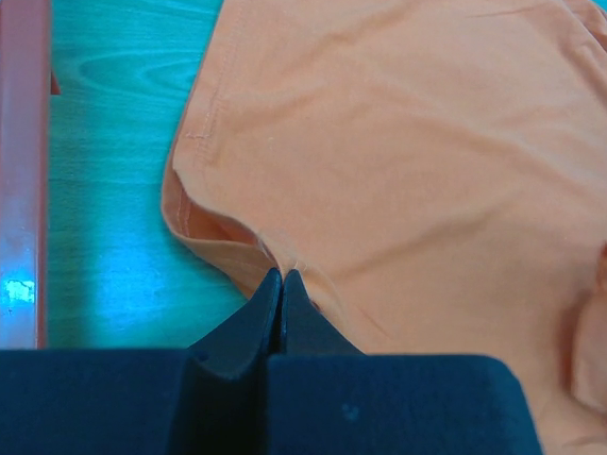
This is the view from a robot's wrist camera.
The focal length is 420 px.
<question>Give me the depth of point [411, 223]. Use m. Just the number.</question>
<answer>0.272</answer>
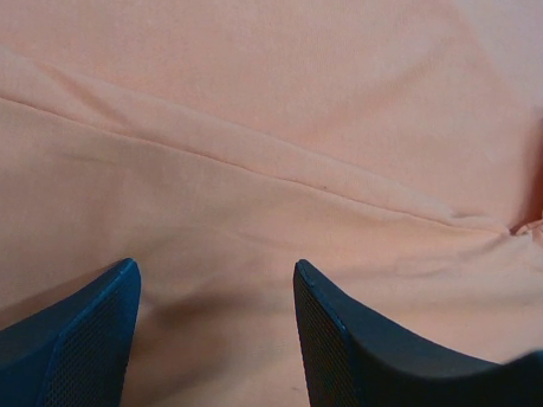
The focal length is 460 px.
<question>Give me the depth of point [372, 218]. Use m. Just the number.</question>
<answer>0.211</answer>
